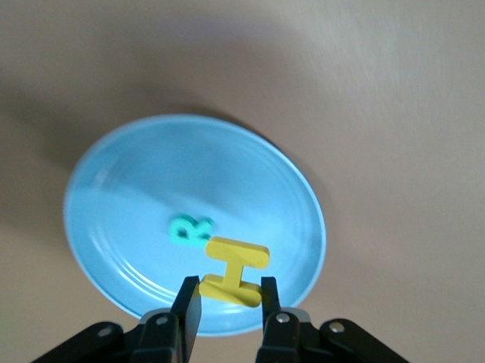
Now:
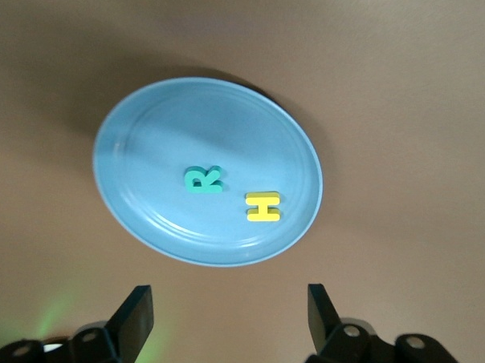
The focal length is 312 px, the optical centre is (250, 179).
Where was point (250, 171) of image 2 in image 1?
[245, 226]
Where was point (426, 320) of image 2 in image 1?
out of view
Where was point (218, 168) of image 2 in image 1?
[209, 220]
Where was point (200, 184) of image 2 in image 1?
[186, 236]
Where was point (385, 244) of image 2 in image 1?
[380, 323]
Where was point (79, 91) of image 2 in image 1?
[68, 116]
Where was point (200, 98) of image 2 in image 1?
[202, 141]
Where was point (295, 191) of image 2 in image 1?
[290, 253]
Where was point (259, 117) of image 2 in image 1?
[264, 168]
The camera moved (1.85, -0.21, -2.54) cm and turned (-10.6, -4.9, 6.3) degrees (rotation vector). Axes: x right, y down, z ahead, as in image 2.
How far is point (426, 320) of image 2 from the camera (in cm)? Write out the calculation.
Same point in image 1: out of view, so can't triangulate
Depth ≈ 39.1 cm
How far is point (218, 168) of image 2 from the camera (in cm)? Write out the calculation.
Same point in image 1: (209, 220)
Lens distortion: small
Corrected for the turn = (209, 220) rotated by (10.6, 4.9, -6.3) degrees = (238, 165)
Disparity in x = 238 - 218 = 20 px
Pixels from centre = 238 - 250 = -12 px
Depth = (focal length × move right - pixels from centre × move ahead) / disparity = (312 × 1.85 - (-12) × (-2.54)) / 20 = (577.2 - 30.48) / 20 = 546.72 / 20 = 27.3 cm
